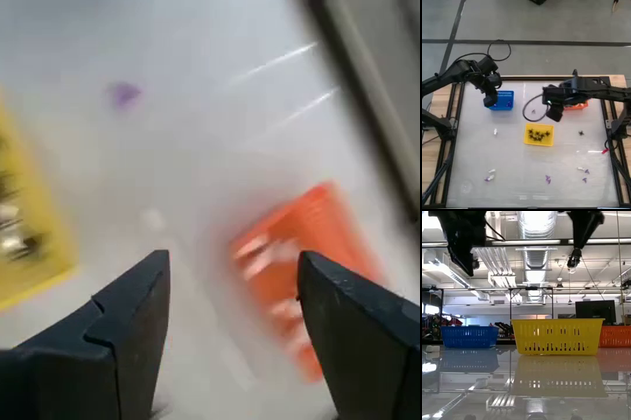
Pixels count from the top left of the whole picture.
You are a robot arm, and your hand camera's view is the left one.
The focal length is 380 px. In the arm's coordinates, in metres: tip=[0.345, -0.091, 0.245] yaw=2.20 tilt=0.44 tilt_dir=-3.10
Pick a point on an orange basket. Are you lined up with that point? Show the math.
Orange basket: pixel (331, 230)
Spot straight below the gripper: (150, 229)
Error right in the picture ~ 0.178 m
Error up in the picture ~ -0.002 m
Picture right, in the arm's axes = (cos(yaw), sin(yaw)) = (cos(2.20), sin(2.20)) = (-0.589, 0.808)
Picture up, in the arm's axes = (-sin(yaw), cos(yaw)) = (-0.808, -0.589)
Move = error right * picture right + error up * picture up = 0.178 * (-0.589, 0.808) + (-0.002) * (-0.808, -0.589) = (-0.103, 0.145) m
New position = tip + move = (0.345, -0.091) + (-0.103, 0.145) = (0.242, 0.054) m
Length of the move = sqrt((-0.103)**2 + 0.145**2) = 0.178 m
Lined up (within 0.02 m)? 0.178 >= 0.02, so no
